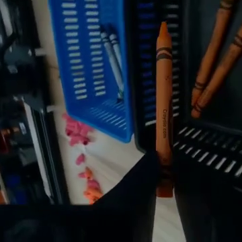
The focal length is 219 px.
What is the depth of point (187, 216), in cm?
8.0
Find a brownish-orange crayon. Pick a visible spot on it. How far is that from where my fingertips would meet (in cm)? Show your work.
Where the fingertips would meet: at (168, 161), depth ≈ 11.0 cm
Brownish-orange crayon: at (163, 101), depth ≈ 10.7 cm
Forward = object depth - fingertip depth = 10.7 - 11.0 = -0.3 cm
Right of the fingertips ≈ -0.2 cm
Down from the fingertips ≈ -3.0 cm
Straight-line distance = √(forward² + right² + down²) = √((-0.3)² + (-0.2)² + (-3.0)²) = 3.0 cm
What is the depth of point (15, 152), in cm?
253.9
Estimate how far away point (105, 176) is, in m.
0.363
